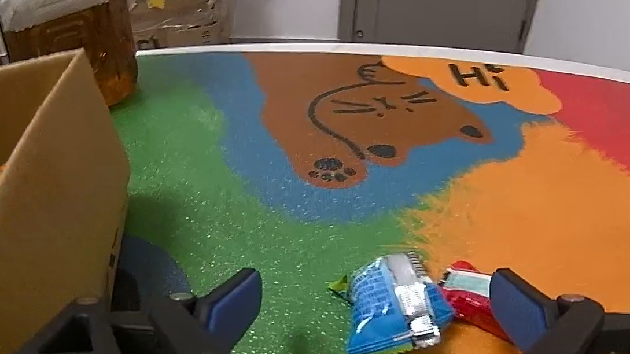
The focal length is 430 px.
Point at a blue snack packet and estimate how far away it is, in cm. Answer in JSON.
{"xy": [395, 316], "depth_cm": 16.4}
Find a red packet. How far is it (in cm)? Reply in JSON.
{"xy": [464, 296], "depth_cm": 18.8}
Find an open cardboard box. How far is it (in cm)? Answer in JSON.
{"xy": [33, 192], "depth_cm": 10.9}
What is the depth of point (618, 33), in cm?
119.2
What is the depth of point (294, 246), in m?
0.218
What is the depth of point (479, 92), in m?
0.354
